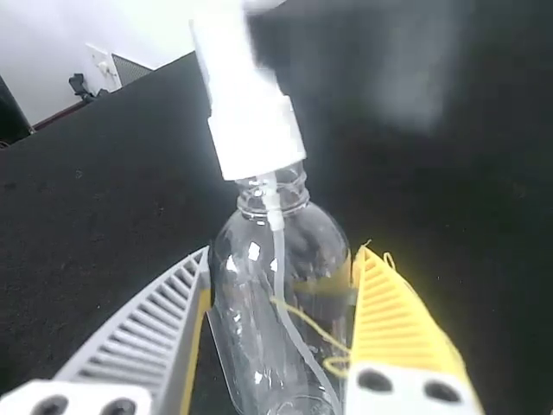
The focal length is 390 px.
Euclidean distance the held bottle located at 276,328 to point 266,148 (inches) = 2
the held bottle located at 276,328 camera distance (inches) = 4
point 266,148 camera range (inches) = 4
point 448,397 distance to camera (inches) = 3
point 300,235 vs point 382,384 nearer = point 382,384
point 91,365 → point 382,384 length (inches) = 2
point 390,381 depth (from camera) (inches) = 3
